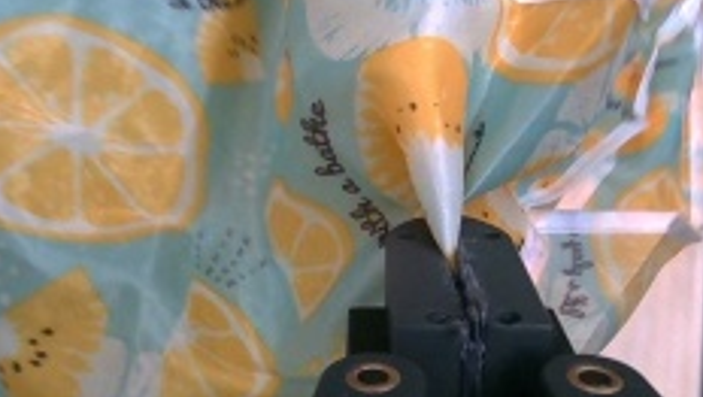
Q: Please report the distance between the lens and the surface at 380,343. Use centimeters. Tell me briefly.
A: About 9cm.
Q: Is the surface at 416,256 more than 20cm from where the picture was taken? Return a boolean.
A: False
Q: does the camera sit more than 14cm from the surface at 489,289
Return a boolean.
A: False
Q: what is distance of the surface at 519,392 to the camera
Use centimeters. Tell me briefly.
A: 8cm from the camera.
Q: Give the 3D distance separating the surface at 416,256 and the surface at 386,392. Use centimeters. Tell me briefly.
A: ~3cm
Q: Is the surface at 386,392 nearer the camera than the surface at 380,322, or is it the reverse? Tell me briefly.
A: The surface at 386,392 is the nearer one.
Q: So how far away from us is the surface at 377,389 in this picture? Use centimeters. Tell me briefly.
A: 7cm.
